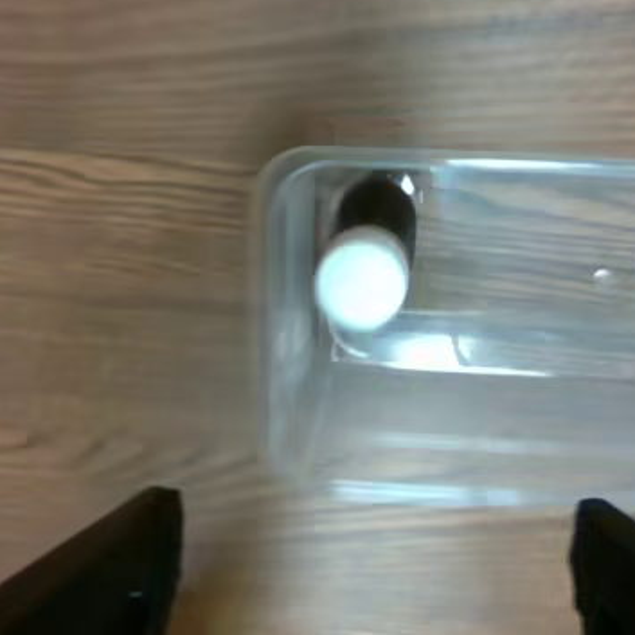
the white cap located at x=362, y=268 depth (from camera) (inches) ... 7.2
the white cap located at x=362, y=268 measured width (inches) ... 1.1
